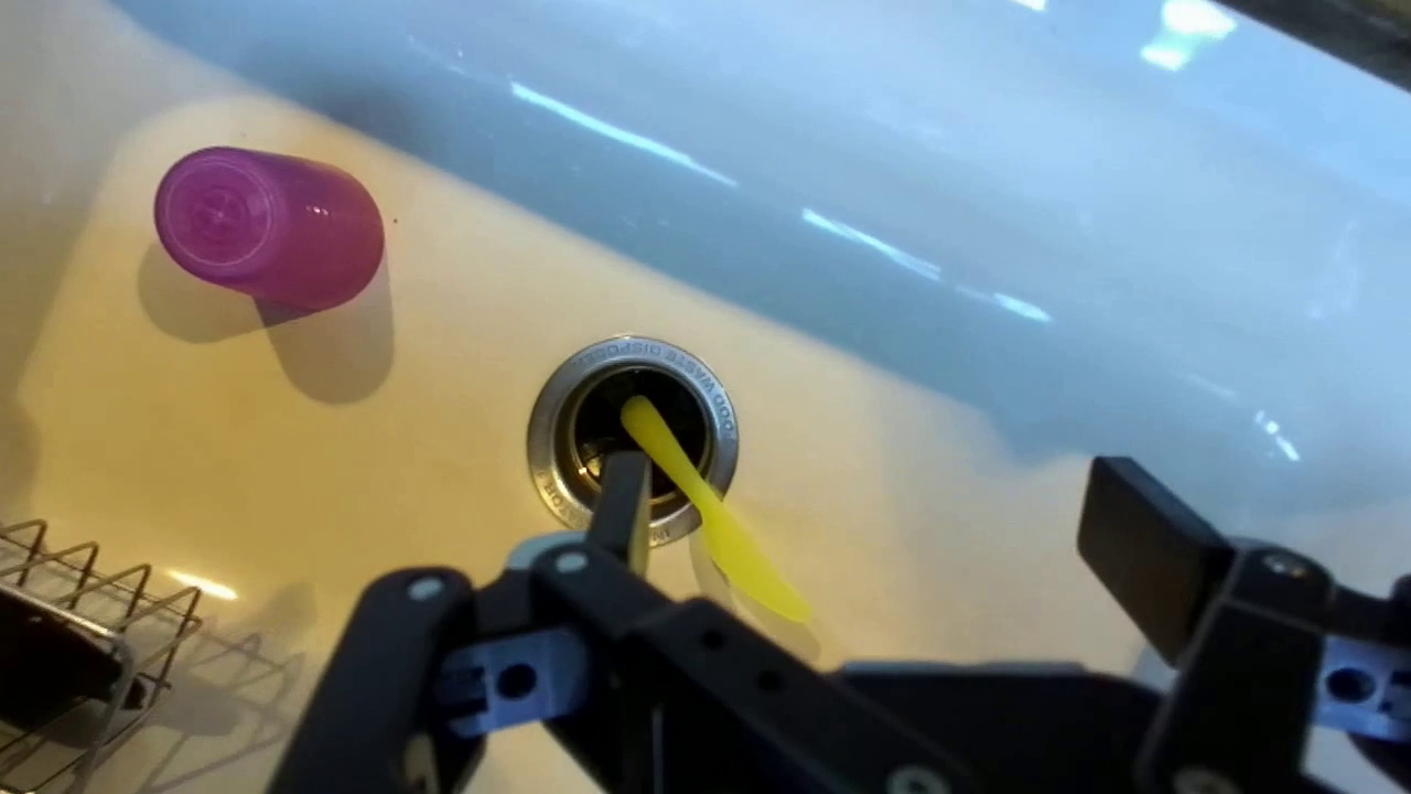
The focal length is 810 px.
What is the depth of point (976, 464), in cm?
43.3
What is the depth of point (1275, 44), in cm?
41.7
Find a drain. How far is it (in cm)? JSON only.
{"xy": [629, 365], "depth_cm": 43.5}
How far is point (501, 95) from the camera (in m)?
0.414
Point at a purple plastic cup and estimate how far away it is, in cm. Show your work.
Position in the image: (267, 218)
Opposite edges: (251, 296), (286, 155)
Span in pixels = sqrt((286 - 251)^2 + (296 - 155)^2) = 145 px
Real span: about 6.4 cm
Depth = focal length * real span / span in pixels = 810 * 6.4 / 145 = 35.8 cm
